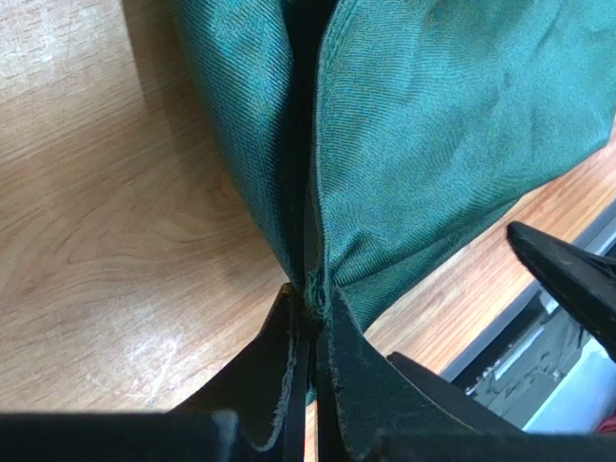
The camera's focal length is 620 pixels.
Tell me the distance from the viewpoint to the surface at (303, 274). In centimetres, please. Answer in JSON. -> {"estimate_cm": 14.4}
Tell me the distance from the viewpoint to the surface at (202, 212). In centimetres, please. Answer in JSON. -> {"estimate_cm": 14.9}
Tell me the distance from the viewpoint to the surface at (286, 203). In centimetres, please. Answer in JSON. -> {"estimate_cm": 14.6}
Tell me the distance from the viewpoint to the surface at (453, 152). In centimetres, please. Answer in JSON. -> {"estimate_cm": 20.9}
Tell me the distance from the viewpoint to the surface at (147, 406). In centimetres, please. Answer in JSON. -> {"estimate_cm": 16.5}
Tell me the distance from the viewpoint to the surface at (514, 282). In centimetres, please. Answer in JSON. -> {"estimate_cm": 32.2}
